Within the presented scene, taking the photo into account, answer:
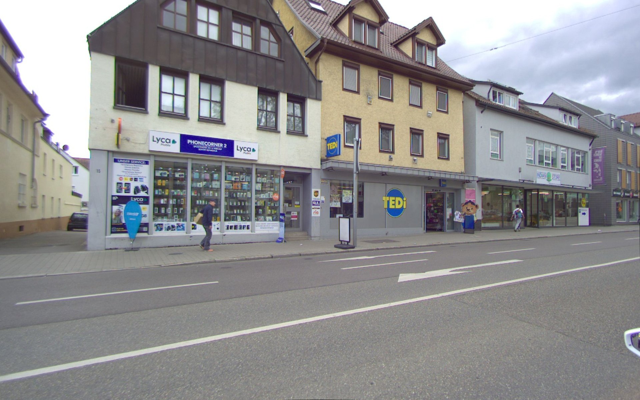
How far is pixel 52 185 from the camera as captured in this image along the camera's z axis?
26459 millimetres

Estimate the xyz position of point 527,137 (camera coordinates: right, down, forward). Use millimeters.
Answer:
(15588, -4748, 25000)

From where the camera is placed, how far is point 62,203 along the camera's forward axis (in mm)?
30869

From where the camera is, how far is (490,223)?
22670 millimetres

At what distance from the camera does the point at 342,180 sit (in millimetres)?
16353

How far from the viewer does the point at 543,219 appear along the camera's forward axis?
27689 millimetres

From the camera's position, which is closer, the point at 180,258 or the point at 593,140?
the point at 180,258

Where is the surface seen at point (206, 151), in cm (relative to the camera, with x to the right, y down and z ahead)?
(-439, -187, 1244)

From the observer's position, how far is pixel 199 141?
485 inches

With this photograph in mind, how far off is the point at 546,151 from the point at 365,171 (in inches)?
748

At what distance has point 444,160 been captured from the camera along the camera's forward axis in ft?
64.9

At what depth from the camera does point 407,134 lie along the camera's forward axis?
18.3 meters

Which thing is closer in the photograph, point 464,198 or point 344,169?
point 344,169

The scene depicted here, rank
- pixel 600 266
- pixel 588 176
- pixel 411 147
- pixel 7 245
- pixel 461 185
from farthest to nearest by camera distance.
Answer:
pixel 588 176, pixel 461 185, pixel 411 147, pixel 7 245, pixel 600 266

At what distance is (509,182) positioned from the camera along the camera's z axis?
2272cm

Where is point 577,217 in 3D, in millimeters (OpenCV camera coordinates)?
(22831, 1282, 29374)

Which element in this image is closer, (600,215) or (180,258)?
(180,258)

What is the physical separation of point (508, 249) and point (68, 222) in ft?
105

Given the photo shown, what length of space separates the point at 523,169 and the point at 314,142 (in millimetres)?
17775

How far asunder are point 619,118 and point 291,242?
5167cm

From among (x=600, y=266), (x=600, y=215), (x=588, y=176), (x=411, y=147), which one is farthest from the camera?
(x=600, y=215)

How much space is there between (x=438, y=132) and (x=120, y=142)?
16.2m

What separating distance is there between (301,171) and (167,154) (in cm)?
586
